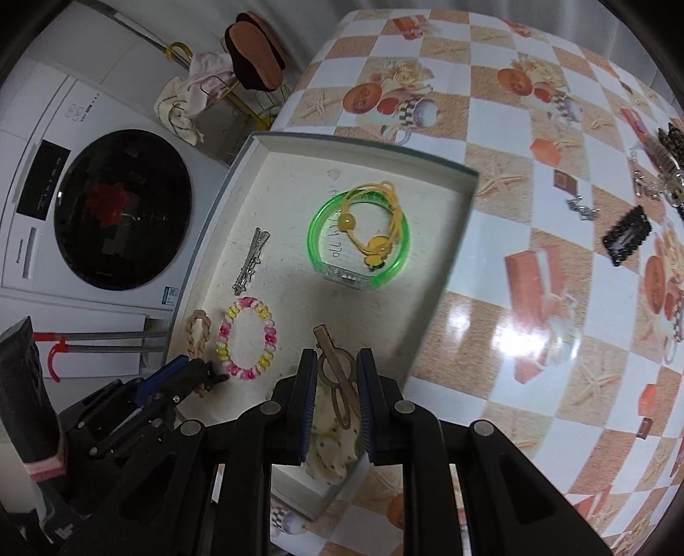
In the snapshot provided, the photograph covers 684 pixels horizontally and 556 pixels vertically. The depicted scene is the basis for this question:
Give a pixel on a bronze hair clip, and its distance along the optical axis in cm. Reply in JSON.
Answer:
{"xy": [338, 374], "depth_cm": 13.0}

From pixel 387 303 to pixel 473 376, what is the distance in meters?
0.084

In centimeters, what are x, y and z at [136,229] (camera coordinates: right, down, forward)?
(-62.8, -19.8, 64.3)

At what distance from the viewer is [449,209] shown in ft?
0.593

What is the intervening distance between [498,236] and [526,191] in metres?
0.051

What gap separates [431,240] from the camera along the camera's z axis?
0.183 meters

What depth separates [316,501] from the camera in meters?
0.181

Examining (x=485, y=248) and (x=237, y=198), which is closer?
(x=485, y=248)

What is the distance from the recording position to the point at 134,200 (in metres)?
0.605

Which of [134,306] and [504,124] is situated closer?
[504,124]

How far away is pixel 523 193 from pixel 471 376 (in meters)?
0.150

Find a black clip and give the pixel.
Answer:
(626, 239)

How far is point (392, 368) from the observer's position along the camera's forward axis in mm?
183

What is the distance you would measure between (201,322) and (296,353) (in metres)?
0.080

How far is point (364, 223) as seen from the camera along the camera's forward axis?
20.1 cm

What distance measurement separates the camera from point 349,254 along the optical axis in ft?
0.665

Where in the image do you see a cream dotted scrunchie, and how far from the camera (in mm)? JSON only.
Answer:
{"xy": [331, 449], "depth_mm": 142}

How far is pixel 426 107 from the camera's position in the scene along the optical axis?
0.651ft

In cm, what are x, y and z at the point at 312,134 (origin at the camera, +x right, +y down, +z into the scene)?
(-1.9, -13.4, 19.4)

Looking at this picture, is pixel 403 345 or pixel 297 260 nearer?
pixel 403 345
